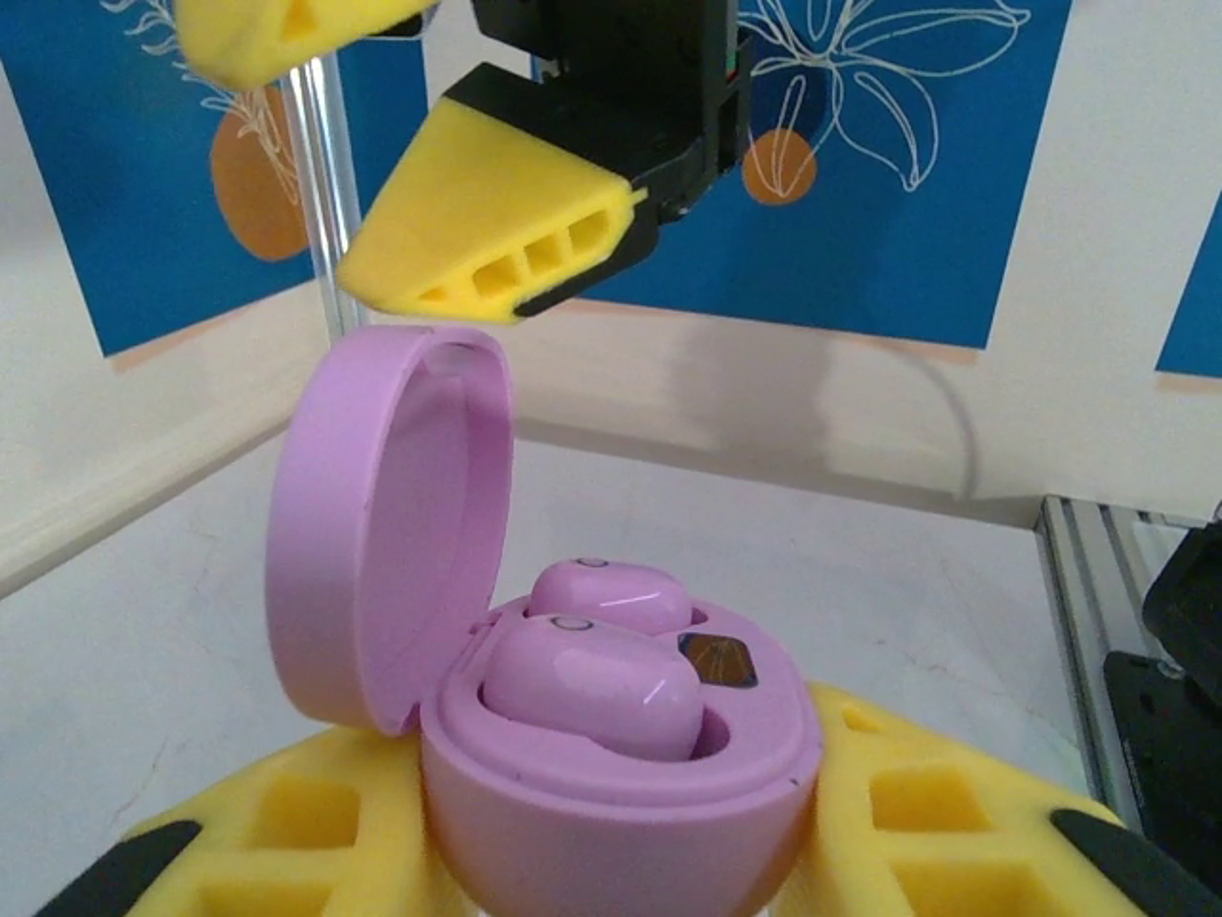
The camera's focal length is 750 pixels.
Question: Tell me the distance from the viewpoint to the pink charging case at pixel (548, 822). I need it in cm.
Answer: 5.6 cm

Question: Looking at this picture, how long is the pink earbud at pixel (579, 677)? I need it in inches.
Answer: 0.8 in

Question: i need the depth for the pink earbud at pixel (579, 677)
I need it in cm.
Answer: 6.5 cm

